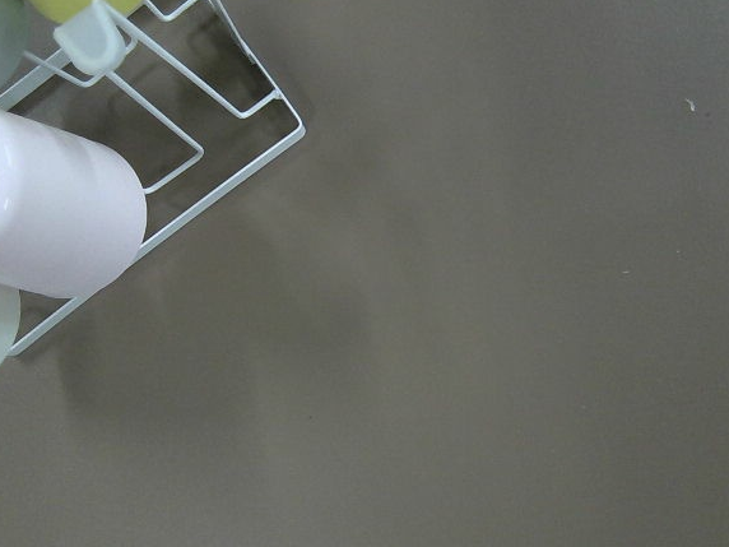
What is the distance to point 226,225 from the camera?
14.06 inches

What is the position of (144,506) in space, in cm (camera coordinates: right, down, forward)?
(-13.0, 13.8, 34.8)

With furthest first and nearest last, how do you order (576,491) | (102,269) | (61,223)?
(576,491)
(102,269)
(61,223)

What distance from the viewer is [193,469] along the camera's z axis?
348mm

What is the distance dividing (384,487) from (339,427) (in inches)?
1.67

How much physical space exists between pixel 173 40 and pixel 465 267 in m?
0.227

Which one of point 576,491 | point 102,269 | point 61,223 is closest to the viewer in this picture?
point 61,223

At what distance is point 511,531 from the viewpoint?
1.102 feet

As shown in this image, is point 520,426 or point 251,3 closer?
point 520,426

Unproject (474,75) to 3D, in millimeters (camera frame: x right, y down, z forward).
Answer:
(66, -118, 355)

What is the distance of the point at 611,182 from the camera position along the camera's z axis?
347 millimetres

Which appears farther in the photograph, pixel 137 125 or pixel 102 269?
pixel 137 125

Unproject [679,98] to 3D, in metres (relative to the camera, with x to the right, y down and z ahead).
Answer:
(0.183, -0.102, 0.348)

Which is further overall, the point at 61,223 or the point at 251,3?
the point at 251,3

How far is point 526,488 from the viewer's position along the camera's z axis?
0.337 meters

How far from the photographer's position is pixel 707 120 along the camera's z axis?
0.347 meters

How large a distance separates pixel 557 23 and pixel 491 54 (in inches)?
1.69

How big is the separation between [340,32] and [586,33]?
14.6 centimetres

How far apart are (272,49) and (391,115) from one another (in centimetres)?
8.5

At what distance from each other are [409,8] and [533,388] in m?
0.237

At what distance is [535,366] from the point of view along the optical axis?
342 millimetres

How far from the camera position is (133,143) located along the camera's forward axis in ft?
1.189

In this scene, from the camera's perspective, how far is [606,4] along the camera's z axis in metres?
0.354
